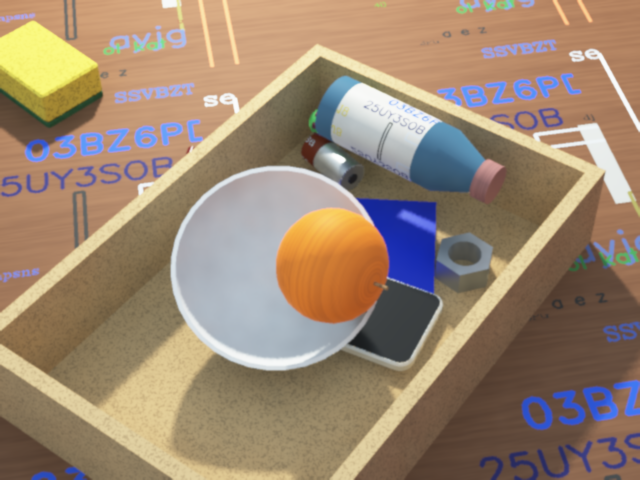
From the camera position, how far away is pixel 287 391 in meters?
0.822

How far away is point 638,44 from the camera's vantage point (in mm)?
1088

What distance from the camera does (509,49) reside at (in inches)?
42.72

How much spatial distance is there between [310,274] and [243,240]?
0.399ft

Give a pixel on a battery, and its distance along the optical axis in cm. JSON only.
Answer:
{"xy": [332, 161], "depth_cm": 94.6}

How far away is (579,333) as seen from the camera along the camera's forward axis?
85.7cm

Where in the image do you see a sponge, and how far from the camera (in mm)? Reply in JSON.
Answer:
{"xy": [46, 75], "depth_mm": 1011}

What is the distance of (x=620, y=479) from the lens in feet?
2.537

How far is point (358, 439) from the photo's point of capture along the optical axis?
79.4cm

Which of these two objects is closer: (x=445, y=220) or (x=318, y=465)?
(x=318, y=465)

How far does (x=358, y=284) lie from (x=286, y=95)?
9.60 inches

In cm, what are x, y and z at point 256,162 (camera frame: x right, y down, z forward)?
(-5.1, -6.2, 95.1)

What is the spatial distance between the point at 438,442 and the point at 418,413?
64mm

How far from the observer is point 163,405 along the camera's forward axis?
81.5 cm

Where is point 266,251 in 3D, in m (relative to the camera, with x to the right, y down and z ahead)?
(-0.039, 0.008, 0.859)

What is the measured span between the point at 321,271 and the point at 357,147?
6.88 inches

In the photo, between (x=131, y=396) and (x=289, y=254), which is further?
(x=131, y=396)

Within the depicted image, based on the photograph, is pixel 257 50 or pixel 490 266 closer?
pixel 490 266

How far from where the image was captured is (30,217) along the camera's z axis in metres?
0.946
